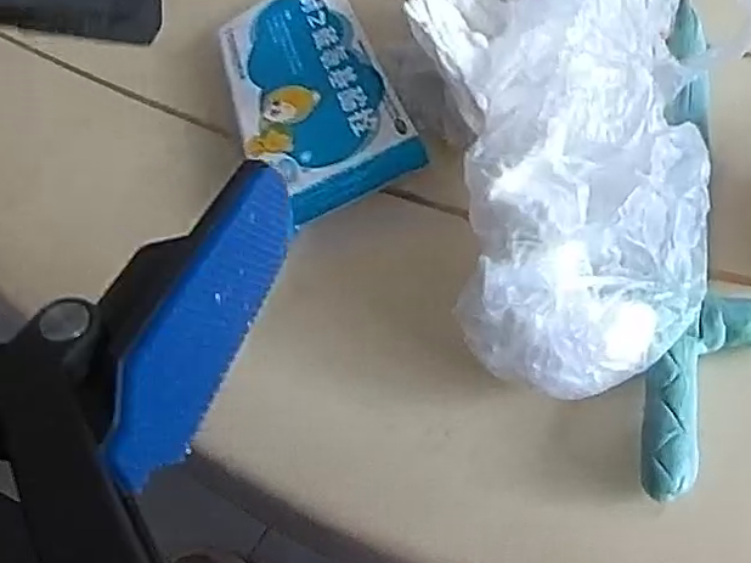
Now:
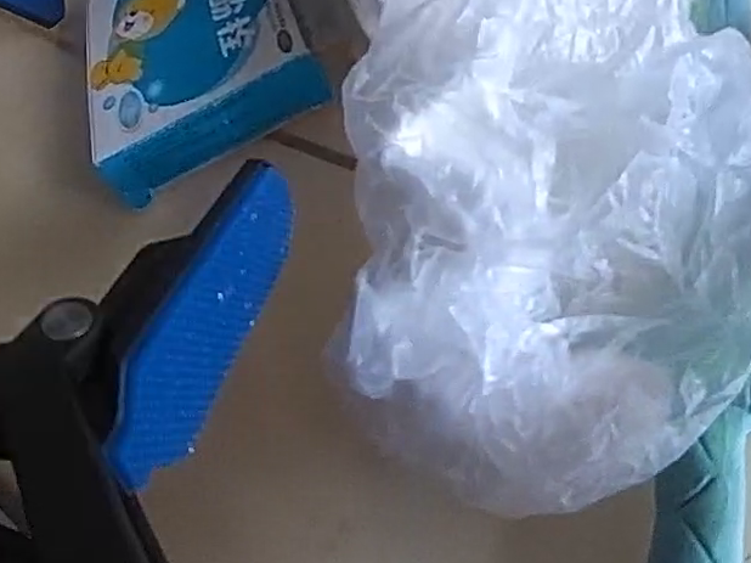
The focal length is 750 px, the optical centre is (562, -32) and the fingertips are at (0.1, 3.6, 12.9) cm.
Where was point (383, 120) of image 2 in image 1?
[493, 173]
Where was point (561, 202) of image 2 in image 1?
[593, 216]
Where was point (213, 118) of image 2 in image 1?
[351, 177]
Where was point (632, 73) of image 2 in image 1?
[631, 147]
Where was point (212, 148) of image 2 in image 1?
[347, 197]
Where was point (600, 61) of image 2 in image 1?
[613, 141]
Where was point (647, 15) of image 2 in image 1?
[639, 114]
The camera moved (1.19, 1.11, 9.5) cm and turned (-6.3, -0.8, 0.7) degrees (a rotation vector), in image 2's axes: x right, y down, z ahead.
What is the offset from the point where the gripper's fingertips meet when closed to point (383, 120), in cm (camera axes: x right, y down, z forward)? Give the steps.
In image 1: (493, 173)
Lens distortion: small
Without the rotation = (493, 173) rotated by (6.3, 0.8, -0.7) degrees = (507, 87)
Disparity in x = 507 - 383 = 124 px
Pixels from centre = 507 - 562 = -55 px
Depth = (focal length * move right - pixels from centre * move ahead) / disparity = (750 * 1.19 - (-55) * 9.5) / 124 = (892.5 - (-522.5)) / 124 = 1415 / 124 = 11.4 cm
Right of the camera = (x - centre x) * depth / focal length = (383 - 562) * 11.4 / 750 = -2.7 cm
Down from the camera = (y - centre y) * depth / focal length = (120 - (-32)) * 11.4 / 750 = 2.3 cm
Offset = (right, down, depth) - fingertips = (-2.7, 2.3, 11.4) - (0.1, 3.6, 12.9) = (-2.8, -1.3, -1.5) cm
Is that point where the fingertips would close? maybe
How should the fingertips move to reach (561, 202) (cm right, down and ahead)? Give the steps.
In image 1: (593, 216)
Lens distortion: too large to triangulate
Depth ≈ 10.2 cm
Right of the camera = (x - centre x) * depth / focal length = (561 - 562) * 10.2 / 750 = 0.0 cm
Down from the camera = (y - centre y) * depth / focal length = (202 - (-32)) * 10.2 / 750 = 3.2 cm
Offset = (right, down, depth) - fingertips = (0.0, 3.2, 10.2) - (0.1, 3.6, 12.9) = (-0.1, -0.4, -2.7) cm
Is that point where the fingertips would close? maybe
